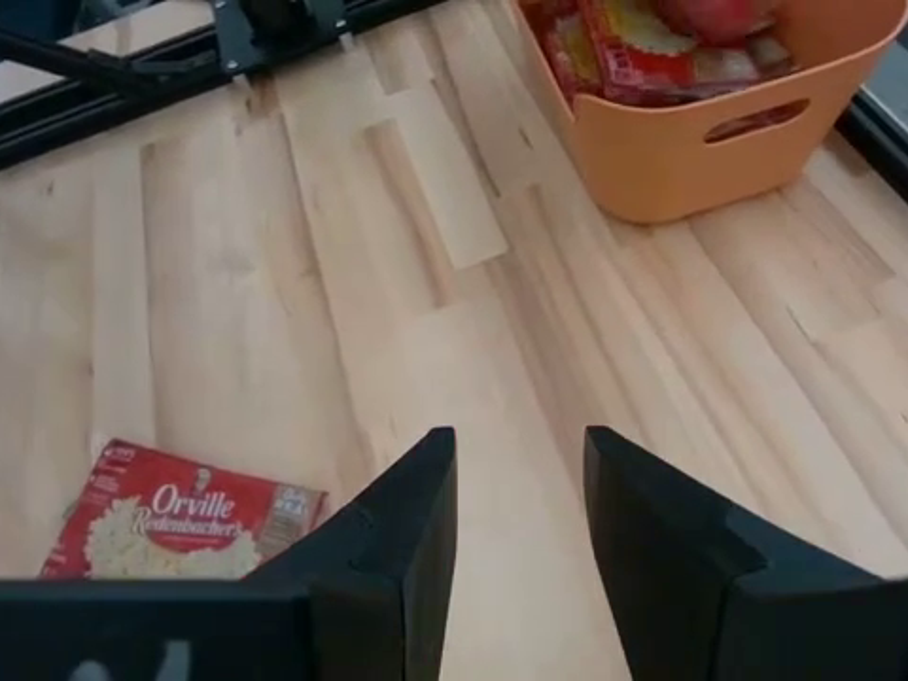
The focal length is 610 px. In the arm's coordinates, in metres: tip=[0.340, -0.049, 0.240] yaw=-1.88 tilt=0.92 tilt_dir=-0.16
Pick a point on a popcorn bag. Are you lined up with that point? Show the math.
Popcorn bag: at (176, 519)
Spot straight below the gripper: (576, 622)
Gap right in the picture ≈ -0.234 m
Gap up in the picture ≈ 0.059 m
Picture right, in the arm's axes = (cos(yaw), sin(yaw)) = (cos(-1.88), sin(-1.88)) = (-0.304, -0.953)
Picture up, in the arm's axes = (-sin(yaw), cos(yaw)) = (0.953, -0.304)
Move = gap right × picture right + gap up × picture up = -0.234 × (-0.304, -0.953) + 0.059 × (0.953, -0.304) = (0.127, 0.205) m
Target = tip + move = (0.340, -0.049) + (0.127, 0.205) = (0.467, 0.156) m
Length of the move = √(0.127² + 0.205²) = 0.241 m
Lined up (within 0.02 m)? 0.241 ≥ 0.02, so no
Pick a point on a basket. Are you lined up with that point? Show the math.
Basket: at (659, 176)
Spot straight below the gripper: (576, 622)
Gap right in the picture ≈ 0.072 m
Gap up in the picture ≈ 0.238 m
Picture right, in the arm's axes = (cos(yaw), sin(yaw)) = (cos(-1.88), sin(-1.88)) = (-0.304, -0.953)
Picture up, in the arm's axes = (-sin(yaw), cos(yaw)) = (0.953, -0.304)
Move = gap right × picture right + gap up × picture up = 0.072 × (-0.304, -0.953) + 0.238 × (0.953, -0.304) = (0.205, -0.141) m
Target = tip + move = (0.340, -0.049) + (0.205, -0.141) = (0.545, -0.190) m
Length of the move = √(0.205² + (-0.141)²) = 0.249 m
Lined up (within 0.02 m)? 0.249 ≥ 0.02, so no
